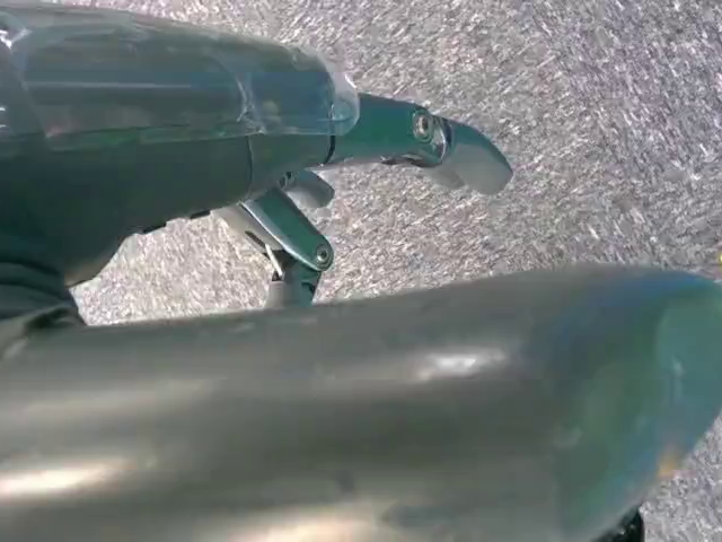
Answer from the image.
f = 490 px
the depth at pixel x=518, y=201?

0.531 m.

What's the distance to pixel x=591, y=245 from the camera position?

0.502 m.

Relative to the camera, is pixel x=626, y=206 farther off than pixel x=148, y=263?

No.

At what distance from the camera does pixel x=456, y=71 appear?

0.539 m.

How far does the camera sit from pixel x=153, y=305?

0.830 m.

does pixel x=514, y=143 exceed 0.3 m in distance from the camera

Yes.

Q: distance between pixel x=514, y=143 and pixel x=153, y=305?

0.628 m.

